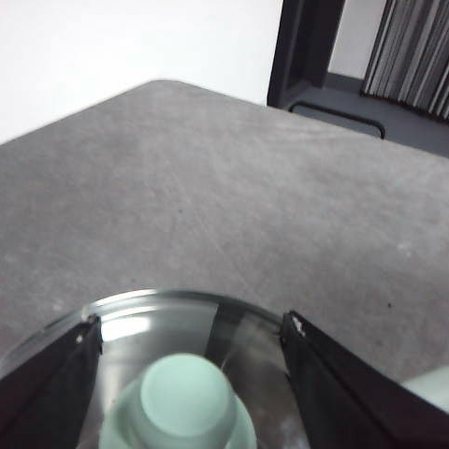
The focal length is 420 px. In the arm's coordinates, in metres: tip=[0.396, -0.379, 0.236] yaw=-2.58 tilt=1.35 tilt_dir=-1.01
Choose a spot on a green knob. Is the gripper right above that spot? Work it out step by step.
Green knob: at (186, 402)
Where the gripper would land: (196, 360)
Offset right in the picture ≈ -0.003 m
Offset up in the picture ≈ -0.014 m
Picture right, in the arm's axes = (cos(yaw), sin(yaw)) = (cos(-2.58), sin(-2.58)) = (-0.846, -0.533)
Picture up, in the arm's axes = (-sin(yaw), cos(yaw)) = (0.533, -0.846)
Move = offset right × picture right + offset up × picture up = -0.003 × (-0.846, -0.533) + (-0.014) × (0.533, -0.846) = (-0.005, 0.013) m
Goal = tip + move = (0.396, -0.379) + (-0.005, 0.013) = (0.391, -0.366) m
Length of the move = √((-0.005)² + 0.013²) = 0.014 m
Lined up (within 0.02 m)? 0.014 < 0.02, so yes
